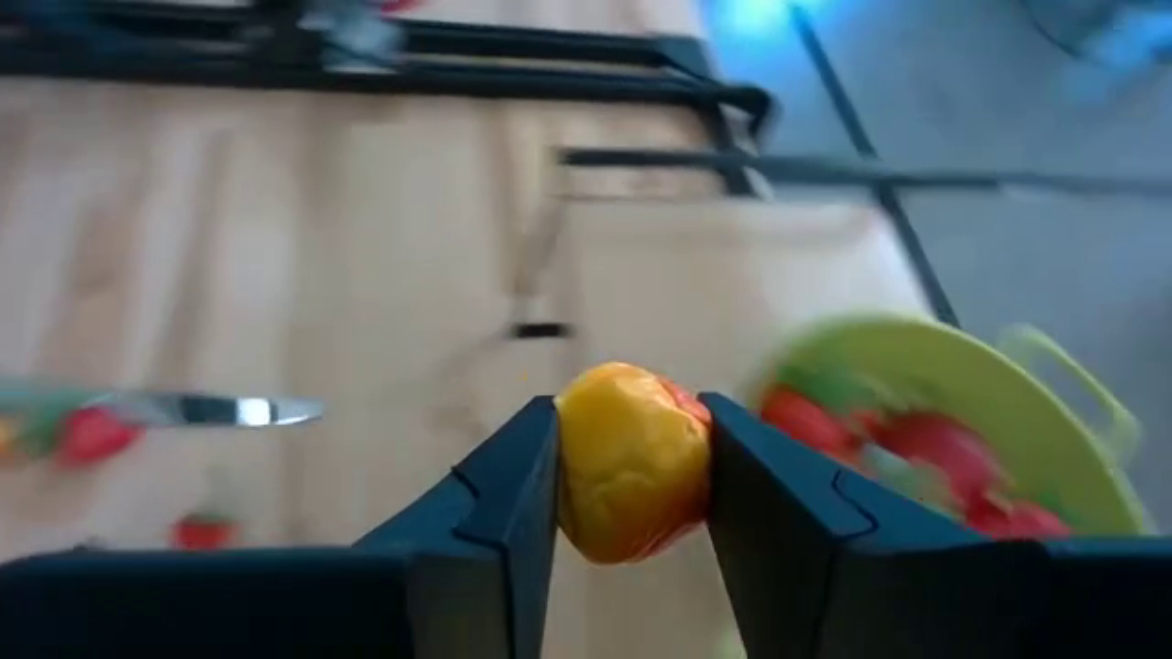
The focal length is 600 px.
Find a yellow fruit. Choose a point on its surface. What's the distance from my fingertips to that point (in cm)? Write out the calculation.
Where the fingertips would meet: pixel (641, 430), depth ≈ 10.9 cm
Yellow fruit: pixel (632, 421), depth ≈ 9.5 cm
Forward = object depth − fingertip depth = 9.5 − 10.9 = -1.4 cm
Right of the fingertips ≈ -0.3 cm
Down from the fingertips ≈ -0.4 cm
Total distance = √(forward² + right² + down²) = √((-1.4)² + (-0.3)² + (-0.4)²) = 1.5 cm
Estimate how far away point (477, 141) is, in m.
0.496
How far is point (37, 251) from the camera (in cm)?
38.0
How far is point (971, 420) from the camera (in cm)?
22.6
